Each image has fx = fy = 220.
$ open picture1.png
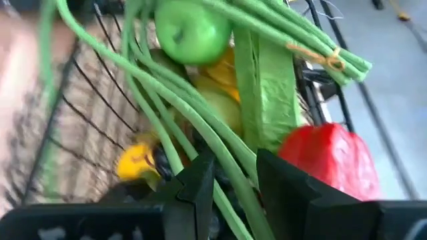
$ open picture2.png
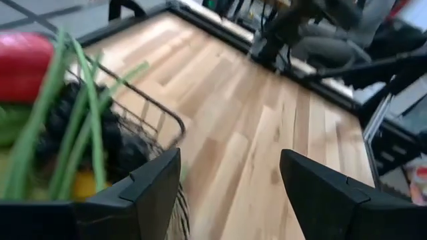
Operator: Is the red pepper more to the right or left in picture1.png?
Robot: Right
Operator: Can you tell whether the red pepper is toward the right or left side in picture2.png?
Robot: Left
